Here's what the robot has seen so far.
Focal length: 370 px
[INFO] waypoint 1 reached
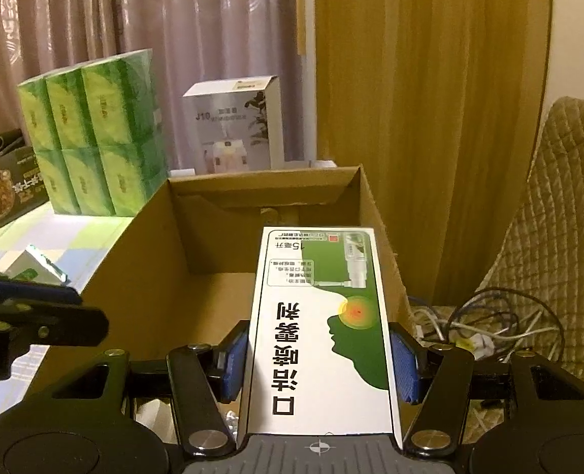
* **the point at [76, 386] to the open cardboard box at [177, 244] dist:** 35 cm
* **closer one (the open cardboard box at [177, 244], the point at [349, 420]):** the point at [349, 420]
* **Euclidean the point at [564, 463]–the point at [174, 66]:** 160 cm
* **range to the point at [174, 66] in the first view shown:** 137 cm
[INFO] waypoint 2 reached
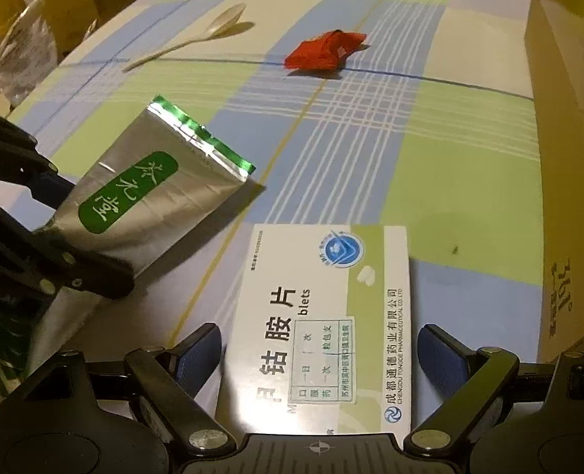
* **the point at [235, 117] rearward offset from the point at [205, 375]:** 16 cm
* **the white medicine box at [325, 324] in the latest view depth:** 13 cm
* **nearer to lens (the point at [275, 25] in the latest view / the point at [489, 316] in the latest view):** the point at [489, 316] in the latest view
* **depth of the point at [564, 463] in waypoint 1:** 4 cm
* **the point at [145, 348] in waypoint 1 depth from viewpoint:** 31 cm
